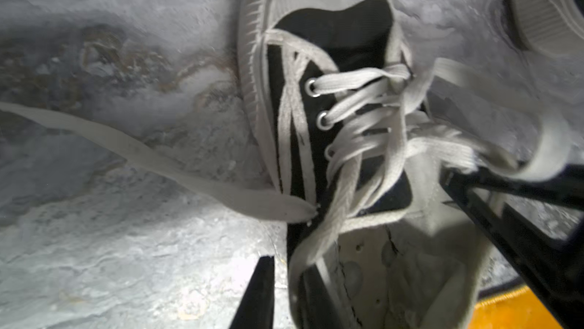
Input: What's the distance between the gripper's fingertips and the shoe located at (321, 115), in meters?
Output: That's about 0.071 m.
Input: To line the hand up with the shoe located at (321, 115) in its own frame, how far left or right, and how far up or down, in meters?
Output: Go 0.019 m right and 0.037 m up.
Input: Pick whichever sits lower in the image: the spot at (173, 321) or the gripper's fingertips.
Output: The spot at (173, 321) is lower in the image.
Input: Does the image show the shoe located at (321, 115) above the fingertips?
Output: Yes.
